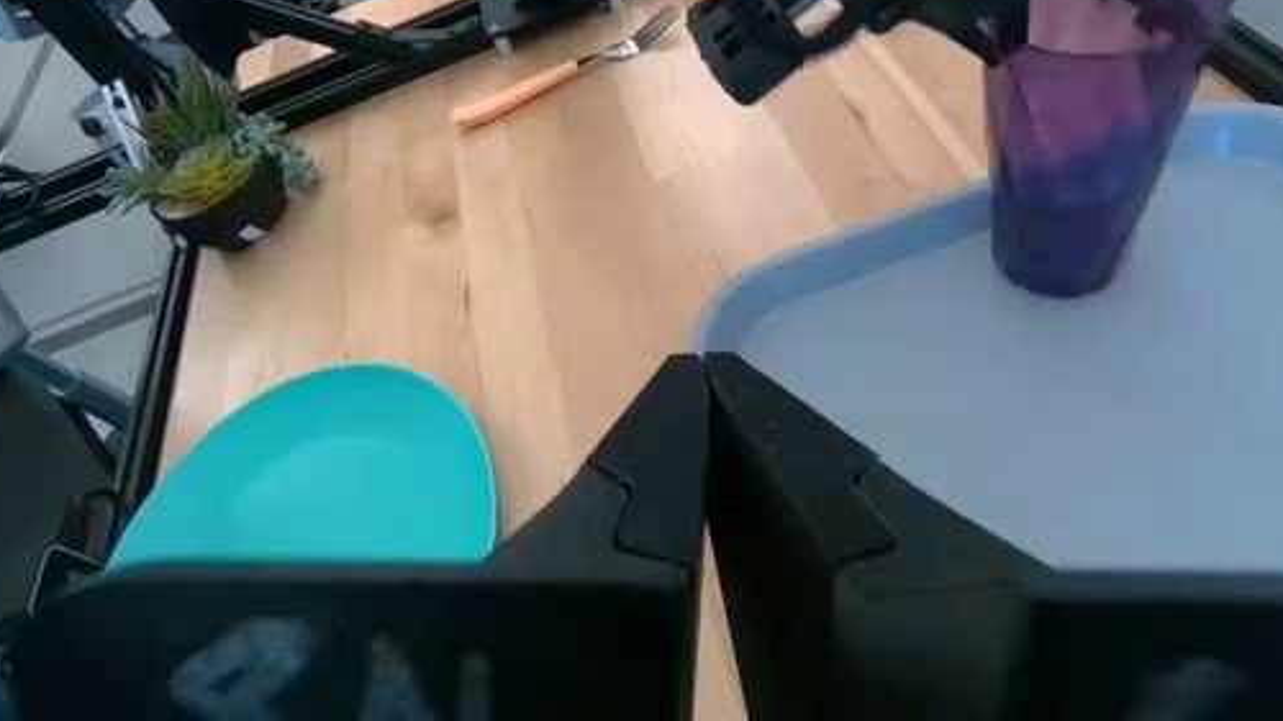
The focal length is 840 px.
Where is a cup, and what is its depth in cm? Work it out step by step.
Location: (1089, 116)
Edge pixels: (988, 65), (1170, 143)
Apparent size = √((1170 − 988)² + (143 − 65)²) = 198 px
Actual size ≈ 8.2 cm
Distance from the camera = focal length × actual size ÷ apparent size = 840 × 8.2 ÷ 198 = 34.8 cm
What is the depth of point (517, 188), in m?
0.616
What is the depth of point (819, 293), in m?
0.476
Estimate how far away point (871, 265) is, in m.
0.474
